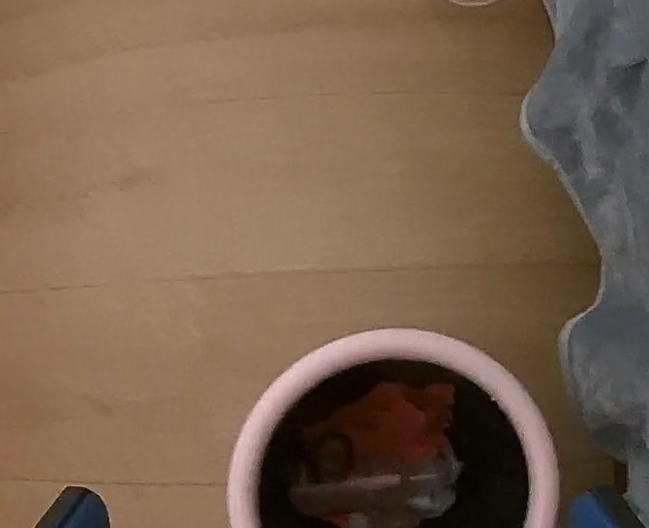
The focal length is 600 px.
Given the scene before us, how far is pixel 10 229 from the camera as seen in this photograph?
1.841ft

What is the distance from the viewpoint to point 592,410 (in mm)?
337

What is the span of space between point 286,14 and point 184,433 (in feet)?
1.475

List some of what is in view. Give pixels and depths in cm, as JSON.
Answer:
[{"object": "pink bin", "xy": [392, 489], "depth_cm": 43.4}]

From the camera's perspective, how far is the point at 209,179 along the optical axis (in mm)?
567

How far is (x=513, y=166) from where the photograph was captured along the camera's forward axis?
1.845ft

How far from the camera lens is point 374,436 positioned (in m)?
0.431

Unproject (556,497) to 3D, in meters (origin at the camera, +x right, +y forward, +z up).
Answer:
(0.124, 0.283, -0.122)

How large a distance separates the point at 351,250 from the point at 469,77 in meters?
0.229

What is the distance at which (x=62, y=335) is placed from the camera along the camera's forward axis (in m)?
0.529

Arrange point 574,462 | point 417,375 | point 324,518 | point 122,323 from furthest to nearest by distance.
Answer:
1. point 122,323
2. point 574,462
3. point 324,518
4. point 417,375

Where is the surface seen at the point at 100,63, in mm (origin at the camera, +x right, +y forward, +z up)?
(-250, 612, 229)

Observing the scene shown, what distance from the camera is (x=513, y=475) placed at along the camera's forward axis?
1.118 ft

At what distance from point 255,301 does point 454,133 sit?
0.255 metres

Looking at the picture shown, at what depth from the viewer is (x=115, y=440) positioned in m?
0.502

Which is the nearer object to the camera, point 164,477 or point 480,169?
point 164,477

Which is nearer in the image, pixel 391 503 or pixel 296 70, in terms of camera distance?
pixel 391 503

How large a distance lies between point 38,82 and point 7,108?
46 millimetres
